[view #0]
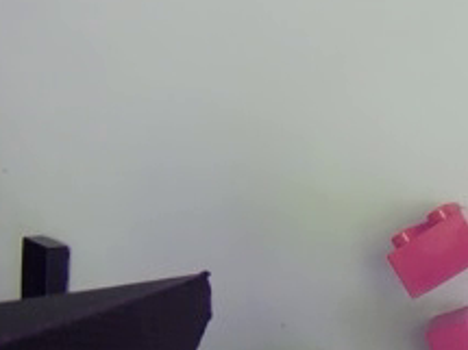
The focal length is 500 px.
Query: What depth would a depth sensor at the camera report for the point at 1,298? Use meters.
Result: About 0.385 meters.
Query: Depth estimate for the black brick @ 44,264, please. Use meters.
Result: About 0.317 meters.
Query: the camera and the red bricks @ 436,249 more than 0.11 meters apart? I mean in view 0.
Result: Yes.
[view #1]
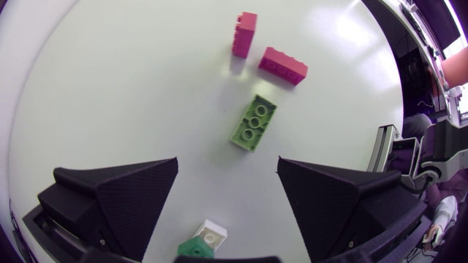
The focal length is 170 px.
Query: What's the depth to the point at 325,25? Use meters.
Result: About 0.257 meters.
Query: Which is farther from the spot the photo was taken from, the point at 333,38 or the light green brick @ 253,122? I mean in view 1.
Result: The point at 333,38.
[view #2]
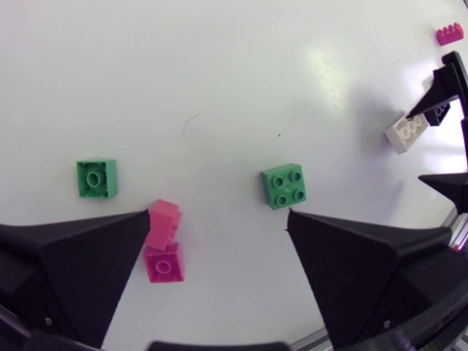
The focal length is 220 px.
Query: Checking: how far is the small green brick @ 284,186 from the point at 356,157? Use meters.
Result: About 0.094 meters.
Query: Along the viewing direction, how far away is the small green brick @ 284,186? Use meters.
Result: About 0.180 meters.
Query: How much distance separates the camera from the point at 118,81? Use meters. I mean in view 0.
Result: About 0.319 meters.
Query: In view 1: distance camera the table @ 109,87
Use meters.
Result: About 0.214 meters.
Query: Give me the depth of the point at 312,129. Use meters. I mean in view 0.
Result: About 0.249 meters.
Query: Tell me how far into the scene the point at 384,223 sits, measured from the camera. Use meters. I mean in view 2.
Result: About 0.226 meters.
